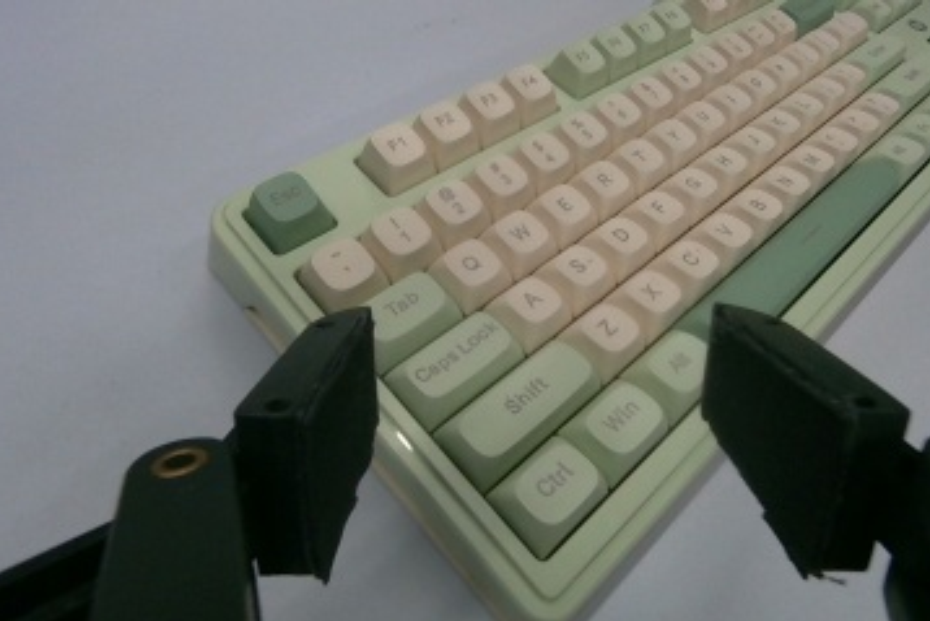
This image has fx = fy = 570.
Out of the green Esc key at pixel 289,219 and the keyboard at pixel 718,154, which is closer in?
The green Esc key.
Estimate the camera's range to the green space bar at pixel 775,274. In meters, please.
0.167 m.
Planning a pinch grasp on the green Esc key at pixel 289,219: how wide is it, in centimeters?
1.8 cm.
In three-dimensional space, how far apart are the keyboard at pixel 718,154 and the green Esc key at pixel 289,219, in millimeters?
143 mm.
